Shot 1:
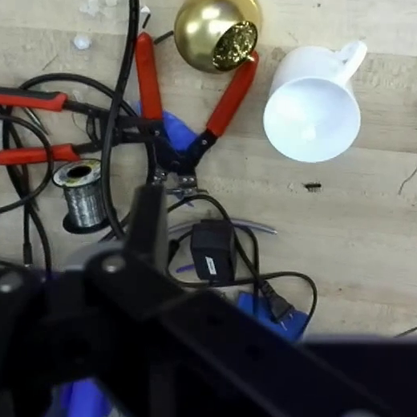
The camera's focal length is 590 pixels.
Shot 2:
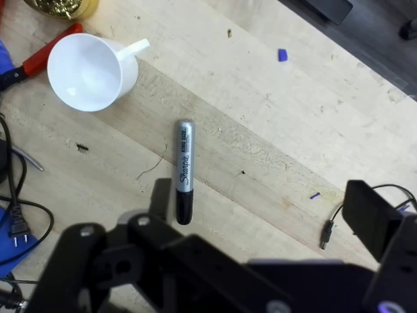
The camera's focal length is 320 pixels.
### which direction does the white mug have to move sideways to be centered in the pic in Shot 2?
Right.

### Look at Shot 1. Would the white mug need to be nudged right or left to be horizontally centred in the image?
Left.

